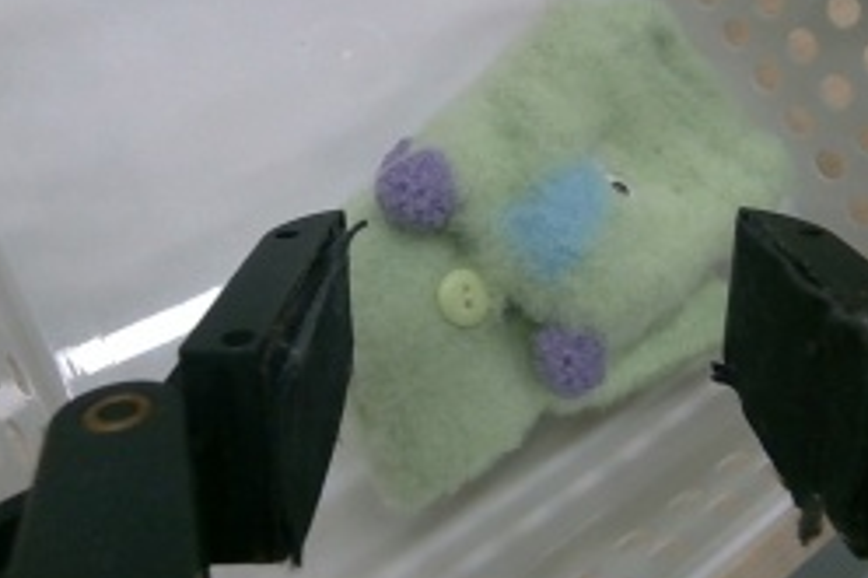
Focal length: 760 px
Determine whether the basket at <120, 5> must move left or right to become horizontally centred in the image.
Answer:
right
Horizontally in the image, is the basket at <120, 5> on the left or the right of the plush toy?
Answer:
left
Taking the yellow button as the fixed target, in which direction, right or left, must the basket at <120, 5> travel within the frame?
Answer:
right
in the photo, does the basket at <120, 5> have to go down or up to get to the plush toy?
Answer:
down
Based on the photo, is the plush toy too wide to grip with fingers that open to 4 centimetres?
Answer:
yes
